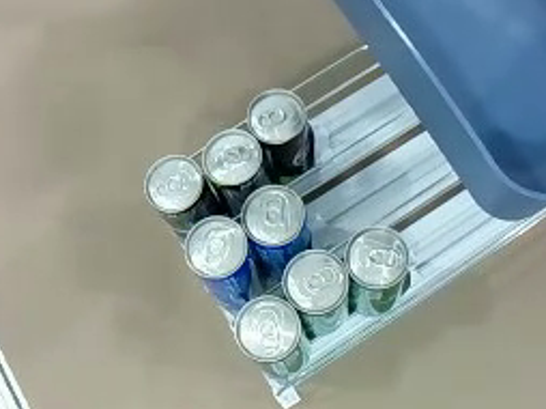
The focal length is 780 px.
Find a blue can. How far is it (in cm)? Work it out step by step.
Location: (274, 212)
Endpoints: (265, 189), (288, 260)
Size in pixels = sqrt((288 - 265)^2 + (260 - 189)^2) = 75 px
True size: about 6.1 cm
Distance = focal length * true size / size in pixels = 780 * 6.1 / 75 = 63.4 cm
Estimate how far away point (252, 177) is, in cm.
64.9
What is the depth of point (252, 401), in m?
0.722
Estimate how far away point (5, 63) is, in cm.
82.2
